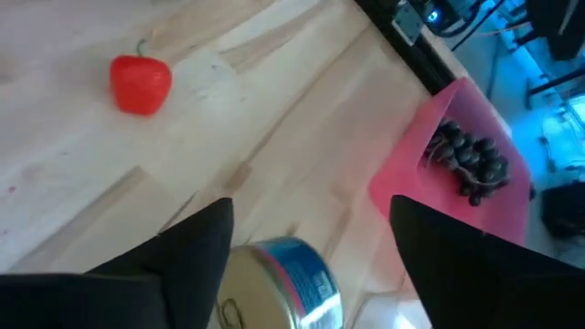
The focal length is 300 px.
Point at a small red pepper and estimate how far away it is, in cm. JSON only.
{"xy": [140, 84], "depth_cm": 20.3}
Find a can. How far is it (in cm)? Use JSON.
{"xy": [278, 283], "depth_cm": 15.5}
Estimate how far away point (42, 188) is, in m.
0.18
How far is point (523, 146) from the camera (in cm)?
308.8
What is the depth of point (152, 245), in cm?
6.9
